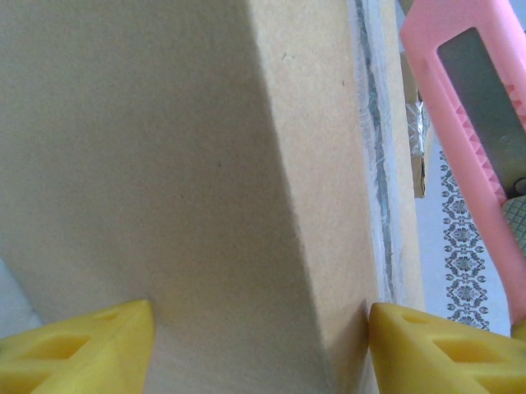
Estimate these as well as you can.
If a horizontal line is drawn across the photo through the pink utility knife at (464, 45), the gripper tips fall below it.
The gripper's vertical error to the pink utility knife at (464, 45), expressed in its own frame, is 72mm up.
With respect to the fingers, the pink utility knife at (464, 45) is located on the right.
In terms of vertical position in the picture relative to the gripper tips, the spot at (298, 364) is further down.
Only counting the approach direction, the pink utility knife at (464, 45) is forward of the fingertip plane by 25mm.
